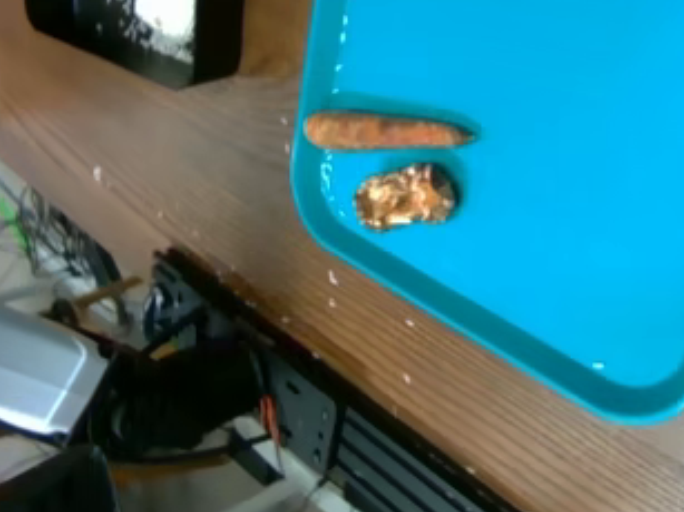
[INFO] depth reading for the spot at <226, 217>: 611mm
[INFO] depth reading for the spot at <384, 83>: 448mm
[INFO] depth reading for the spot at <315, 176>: 508mm
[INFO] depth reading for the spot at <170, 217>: 676mm
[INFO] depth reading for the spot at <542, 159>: 375mm
